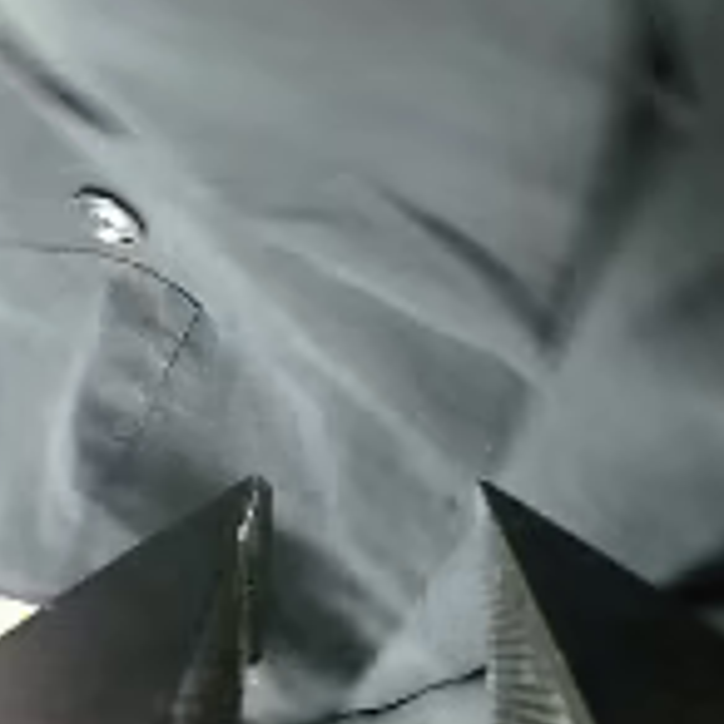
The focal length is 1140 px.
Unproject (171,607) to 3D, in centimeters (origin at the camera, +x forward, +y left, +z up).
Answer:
(12.4, 2.1, -2.7)

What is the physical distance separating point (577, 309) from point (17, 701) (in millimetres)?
111

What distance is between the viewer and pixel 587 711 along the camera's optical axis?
109mm

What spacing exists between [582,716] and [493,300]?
9.0 cm

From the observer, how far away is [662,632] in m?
0.117

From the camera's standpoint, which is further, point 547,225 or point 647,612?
point 547,225

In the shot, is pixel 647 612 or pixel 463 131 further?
pixel 463 131

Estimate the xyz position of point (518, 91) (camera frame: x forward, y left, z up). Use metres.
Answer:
(0.166, -0.023, 0.039)

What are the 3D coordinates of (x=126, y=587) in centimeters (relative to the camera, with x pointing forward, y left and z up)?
(12.6, 2.6, -2.5)

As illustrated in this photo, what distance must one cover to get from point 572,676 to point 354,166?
0.323 feet

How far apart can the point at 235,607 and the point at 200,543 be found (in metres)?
0.014

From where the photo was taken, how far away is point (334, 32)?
0.172 metres

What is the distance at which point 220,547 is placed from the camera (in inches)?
5.56

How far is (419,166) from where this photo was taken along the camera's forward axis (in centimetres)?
17.9

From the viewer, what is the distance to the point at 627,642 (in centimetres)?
11.5

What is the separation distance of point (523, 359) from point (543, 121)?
0.144 ft

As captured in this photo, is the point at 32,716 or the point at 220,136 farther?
the point at 220,136

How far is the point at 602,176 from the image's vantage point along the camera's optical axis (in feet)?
0.551

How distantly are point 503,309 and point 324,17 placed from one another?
55mm

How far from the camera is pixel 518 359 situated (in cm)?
19.4

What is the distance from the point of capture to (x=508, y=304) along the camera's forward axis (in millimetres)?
188
